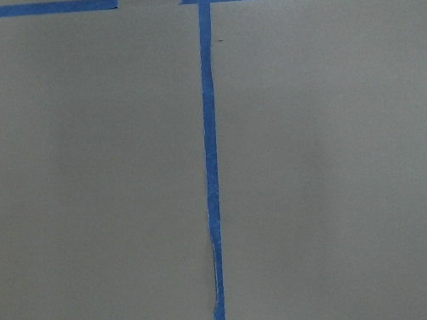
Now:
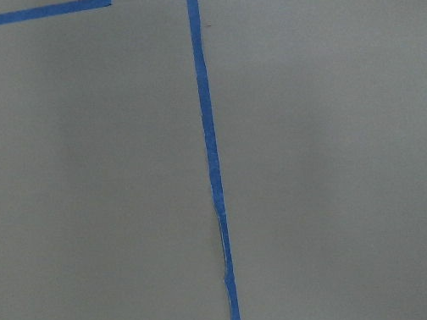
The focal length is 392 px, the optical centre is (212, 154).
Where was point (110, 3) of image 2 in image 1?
[116, 7]
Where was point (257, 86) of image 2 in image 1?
[265, 109]
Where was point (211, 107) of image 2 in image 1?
[215, 127]
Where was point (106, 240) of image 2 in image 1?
[90, 261]
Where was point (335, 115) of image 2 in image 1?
[345, 147]
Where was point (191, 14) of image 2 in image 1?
[201, 27]
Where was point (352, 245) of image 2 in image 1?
[352, 287]
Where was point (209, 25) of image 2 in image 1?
[220, 40]
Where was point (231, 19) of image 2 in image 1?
[244, 36]
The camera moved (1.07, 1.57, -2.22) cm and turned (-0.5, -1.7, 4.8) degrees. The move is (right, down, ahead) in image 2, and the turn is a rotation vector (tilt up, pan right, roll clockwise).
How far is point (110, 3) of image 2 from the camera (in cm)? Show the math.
In image 1: (116, 7)
Lens distortion: small
Corrected for the turn = (116, 7) rotated by (0.5, 1.7, -4.8) degrees = (116, 12)
Shift in y = 12 - 3 = 9 px, too small to triangulate
Estimated depth ≈ 35.0 cm
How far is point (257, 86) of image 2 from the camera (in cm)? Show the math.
In image 1: (265, 109)
Lens distortion: small
Corrected for the turn = (265, 109) rotated by (0.5, 1.7, -4.8) degrees = (273, 101)
Shift in x = 273 - 257 = 16 px
Pixels from centre = 273 - 212 = 61 px
Depth = (focal length × move right - pixels from centre × move ahead) / shift = (392 × 1.07 - 61 × (-2.22)) / 16 = (419.44 - (-135.42)) / 16 = 554.86 / 16 = 34.7 cm
